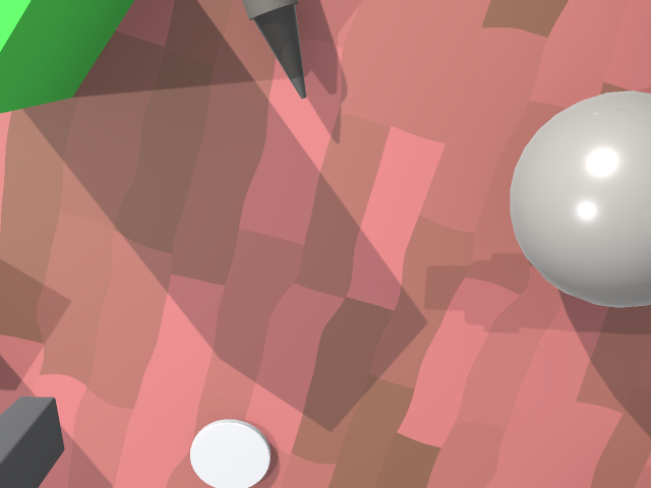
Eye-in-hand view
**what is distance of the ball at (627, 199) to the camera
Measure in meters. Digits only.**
0.108

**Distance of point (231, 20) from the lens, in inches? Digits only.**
5.5

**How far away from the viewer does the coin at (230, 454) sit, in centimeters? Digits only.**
16.9

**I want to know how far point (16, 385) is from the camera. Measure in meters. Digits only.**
0.166

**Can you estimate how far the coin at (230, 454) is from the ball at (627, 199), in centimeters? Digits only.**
11.6

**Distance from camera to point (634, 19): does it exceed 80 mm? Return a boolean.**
true

